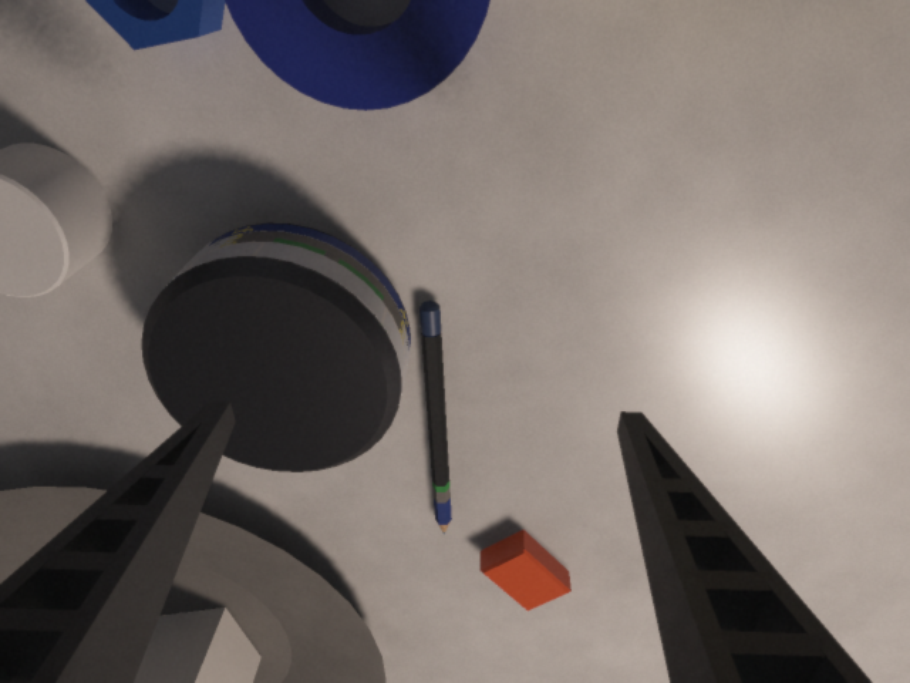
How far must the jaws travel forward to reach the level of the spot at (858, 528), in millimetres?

75 mm

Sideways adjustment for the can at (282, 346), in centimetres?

4.8 cm left

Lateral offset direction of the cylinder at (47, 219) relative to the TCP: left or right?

left

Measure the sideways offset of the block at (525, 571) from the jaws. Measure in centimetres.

3.6 cm right

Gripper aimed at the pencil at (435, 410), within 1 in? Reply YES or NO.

NO

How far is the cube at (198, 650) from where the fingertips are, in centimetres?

23.2 cm

